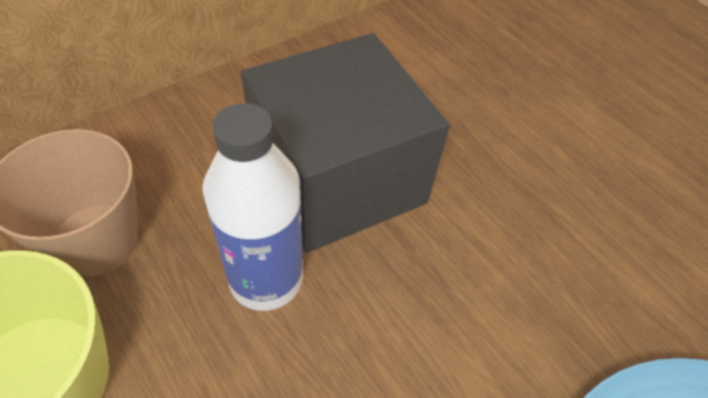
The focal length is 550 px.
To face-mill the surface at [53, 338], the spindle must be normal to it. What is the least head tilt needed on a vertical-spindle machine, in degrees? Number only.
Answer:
0
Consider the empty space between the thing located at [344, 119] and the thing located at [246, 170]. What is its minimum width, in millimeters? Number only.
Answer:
7
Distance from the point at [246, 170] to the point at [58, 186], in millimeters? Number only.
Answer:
204
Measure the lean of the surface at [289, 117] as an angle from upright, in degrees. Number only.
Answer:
90
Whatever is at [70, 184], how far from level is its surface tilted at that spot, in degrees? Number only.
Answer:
77
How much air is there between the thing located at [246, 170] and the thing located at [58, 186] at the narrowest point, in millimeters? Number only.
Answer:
60
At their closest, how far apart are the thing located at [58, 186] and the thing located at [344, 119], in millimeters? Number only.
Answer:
94
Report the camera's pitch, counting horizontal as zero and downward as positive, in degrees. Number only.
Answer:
54
